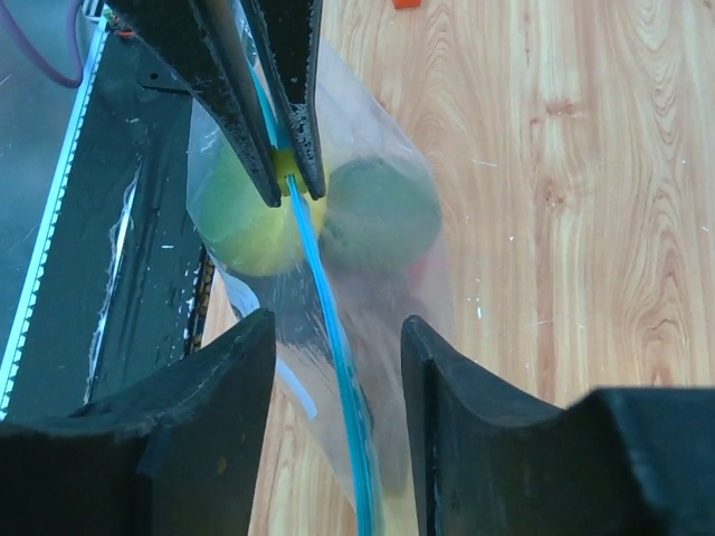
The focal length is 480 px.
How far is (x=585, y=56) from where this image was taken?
45.4 centimetres

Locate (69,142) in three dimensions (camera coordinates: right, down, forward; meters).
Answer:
(-0.239, -0.104, 0.393)

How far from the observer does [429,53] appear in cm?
44.3

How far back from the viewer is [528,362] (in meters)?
0.373

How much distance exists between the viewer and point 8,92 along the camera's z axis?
403mm

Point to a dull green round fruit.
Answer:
(380,211)

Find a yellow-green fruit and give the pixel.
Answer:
(242, 218)

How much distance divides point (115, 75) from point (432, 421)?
0.438m

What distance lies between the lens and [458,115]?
42.8cm

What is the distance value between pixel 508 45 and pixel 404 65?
104 millimetres

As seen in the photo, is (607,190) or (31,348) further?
(607,190)

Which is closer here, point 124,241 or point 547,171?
point 124,241

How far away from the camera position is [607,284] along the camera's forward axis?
0.394 m

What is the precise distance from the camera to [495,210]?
40.5 centimetres

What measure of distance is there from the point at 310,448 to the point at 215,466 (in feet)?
0.887

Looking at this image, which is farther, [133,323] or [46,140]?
[46,140]

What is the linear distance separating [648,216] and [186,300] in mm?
394

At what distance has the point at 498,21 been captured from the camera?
45.8 cm

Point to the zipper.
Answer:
(330, 304)

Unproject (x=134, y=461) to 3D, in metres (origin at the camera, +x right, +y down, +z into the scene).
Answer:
(-0.028, 0.025, 0.061)
